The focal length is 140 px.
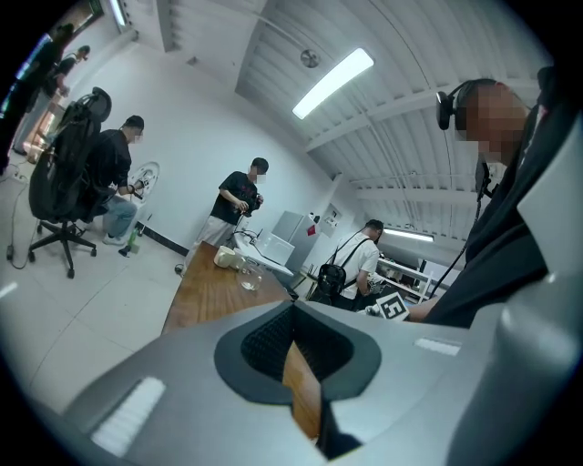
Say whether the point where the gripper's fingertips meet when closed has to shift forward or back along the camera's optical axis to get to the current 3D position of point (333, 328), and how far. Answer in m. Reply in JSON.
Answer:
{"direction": "back", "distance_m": 0.040}

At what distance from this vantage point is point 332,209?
2.768m

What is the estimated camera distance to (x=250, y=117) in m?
1.857

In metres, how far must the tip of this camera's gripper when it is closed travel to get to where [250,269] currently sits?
0.557

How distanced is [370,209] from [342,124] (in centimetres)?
248.3

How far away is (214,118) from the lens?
1.596m

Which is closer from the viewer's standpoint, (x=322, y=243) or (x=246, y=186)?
(x=246, y=186)

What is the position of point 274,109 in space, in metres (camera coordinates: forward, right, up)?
(1.979, -0.303, 2.199)

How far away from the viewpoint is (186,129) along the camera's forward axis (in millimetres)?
1433

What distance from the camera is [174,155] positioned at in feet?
4.714

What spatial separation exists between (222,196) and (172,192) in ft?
2.980

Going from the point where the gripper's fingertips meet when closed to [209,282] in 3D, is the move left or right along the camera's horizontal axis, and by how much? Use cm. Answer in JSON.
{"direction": "left", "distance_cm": 32.7}

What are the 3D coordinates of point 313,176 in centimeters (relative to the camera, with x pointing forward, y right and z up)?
(265.5, 45.2, 113.0)

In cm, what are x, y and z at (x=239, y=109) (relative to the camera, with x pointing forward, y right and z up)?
(173.3, -86.1, 201.0)

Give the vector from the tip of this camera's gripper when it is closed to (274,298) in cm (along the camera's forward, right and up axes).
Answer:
(56.0, -9.6, -29.9)

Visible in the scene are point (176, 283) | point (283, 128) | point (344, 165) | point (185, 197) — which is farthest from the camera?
point (344, 165)

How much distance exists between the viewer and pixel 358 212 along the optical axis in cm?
327.9

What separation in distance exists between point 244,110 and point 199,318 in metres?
2.747

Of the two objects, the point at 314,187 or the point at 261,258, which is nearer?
the point at 261,258

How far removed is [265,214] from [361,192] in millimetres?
2198

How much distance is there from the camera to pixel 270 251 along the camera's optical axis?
4.641ft

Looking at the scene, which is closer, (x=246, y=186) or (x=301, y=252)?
(x=246, y=186)

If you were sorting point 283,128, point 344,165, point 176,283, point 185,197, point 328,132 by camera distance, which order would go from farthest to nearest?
point 344,165 > point 283,128 > point 328,132 > point 185,197 > point 176,283

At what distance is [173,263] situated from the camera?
4.988 ft

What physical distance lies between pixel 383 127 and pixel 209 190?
258.0cm

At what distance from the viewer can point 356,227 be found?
3346 mm

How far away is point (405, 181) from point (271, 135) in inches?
96.76
